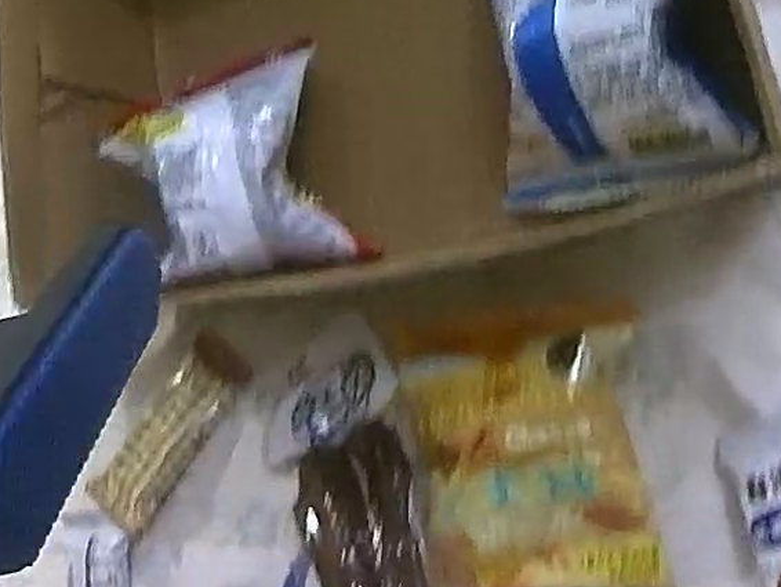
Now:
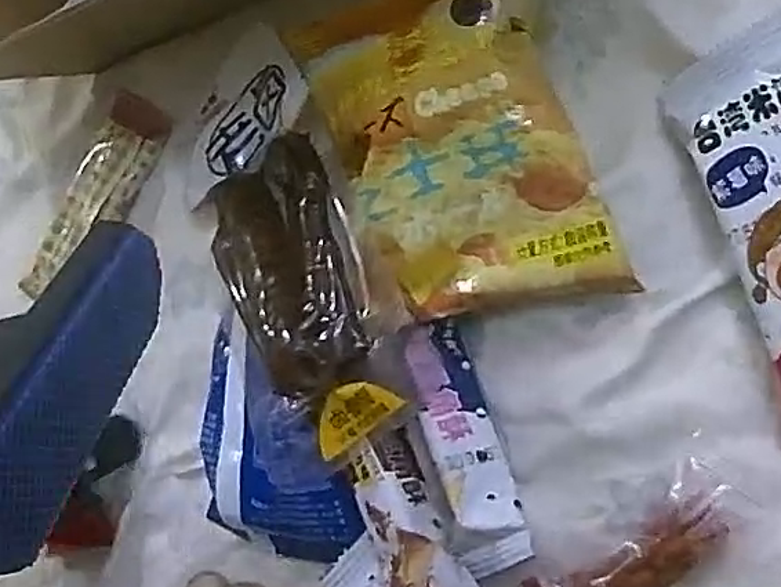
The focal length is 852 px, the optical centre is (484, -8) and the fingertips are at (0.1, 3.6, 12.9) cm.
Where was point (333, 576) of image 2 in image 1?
out of view
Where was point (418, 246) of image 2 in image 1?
[490, 544]
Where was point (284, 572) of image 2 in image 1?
out of view
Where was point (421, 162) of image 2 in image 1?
[503, 481]
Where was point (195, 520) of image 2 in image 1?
out of view
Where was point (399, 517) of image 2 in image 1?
out of view
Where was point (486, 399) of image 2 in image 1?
out of view
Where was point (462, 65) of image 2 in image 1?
[552, 409]
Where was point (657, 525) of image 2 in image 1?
out of view
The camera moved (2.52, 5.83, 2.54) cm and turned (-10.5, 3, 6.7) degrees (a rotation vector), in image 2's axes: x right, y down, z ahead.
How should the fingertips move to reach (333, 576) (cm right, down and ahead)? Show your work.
Match in image 1: out of view, so can't triangulate
Depth by eye: about 20.3 cm
Right of the camera: about -4.4 cm
Down from the camera: about 17.0 cm
Offset = (right, down, depth) - fingertips = (-4.4, 17.0, 20.3) - (0.1, 3.6, 12.9) = (-4.5, 13.4, 7.4) cm
Between the fingers? no
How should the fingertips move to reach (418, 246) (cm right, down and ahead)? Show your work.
Match in image 1: (490, 544)
Lens distortion: too large to triangulate
Depth by eye: about 22.8 cm
Right of the camera: about -1.8 cm
Down from the camera: about 7.0 cm
Offset = (right, down, depth) - fingertips = (-1.8, 7.0, 22.8) - (0.1, 3.6, 12.9) = (-1.9, 3.4, 9.9) cm
Between the fingers? no
